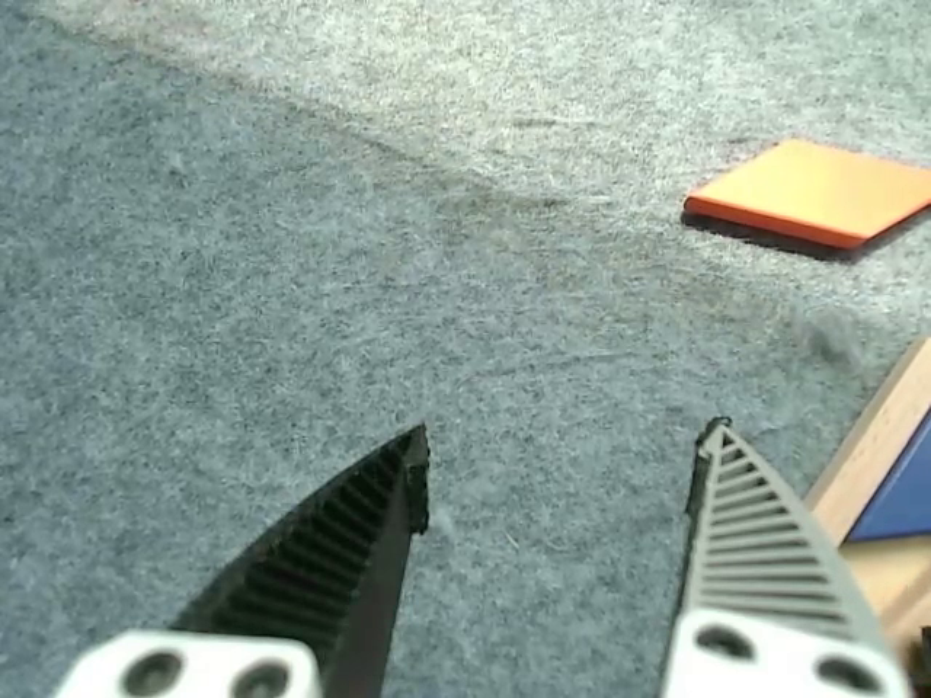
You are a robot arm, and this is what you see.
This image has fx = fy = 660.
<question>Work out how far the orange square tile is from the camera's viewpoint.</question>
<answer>Approximately 17.9 centimeters.</answer>
